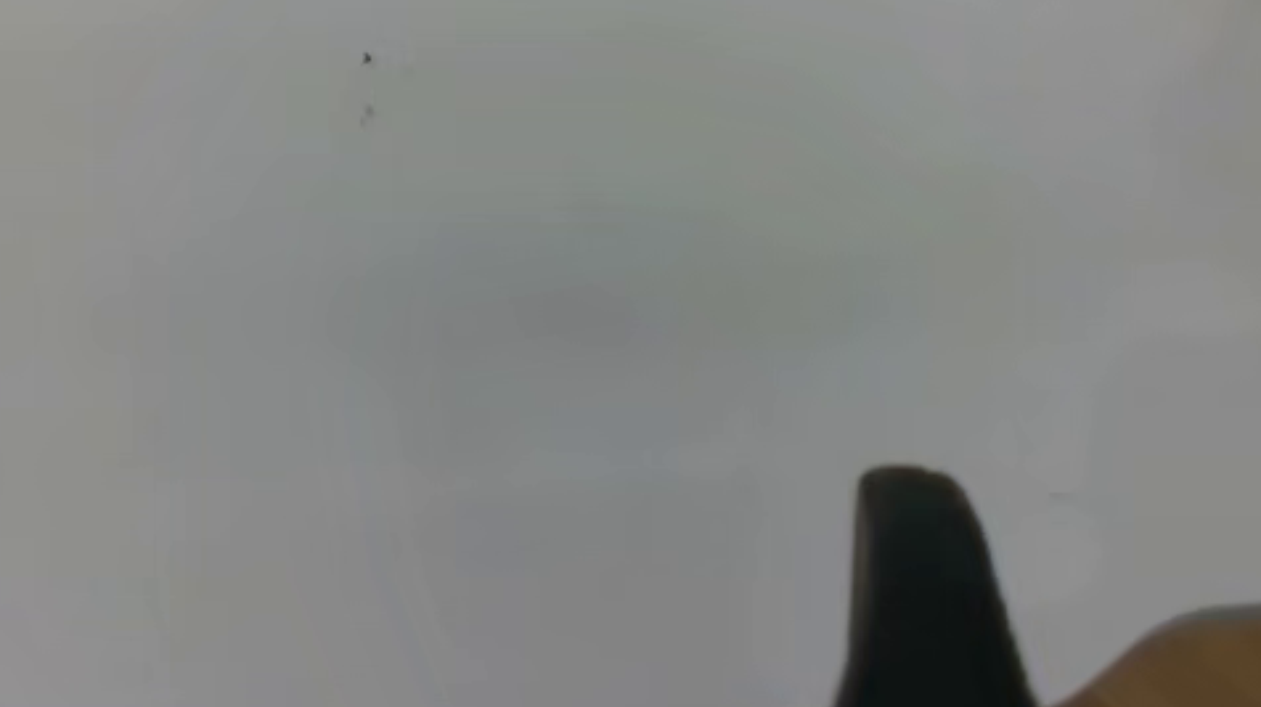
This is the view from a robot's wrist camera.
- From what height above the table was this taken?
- 48.8 cm
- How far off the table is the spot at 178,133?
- 0.0 cm
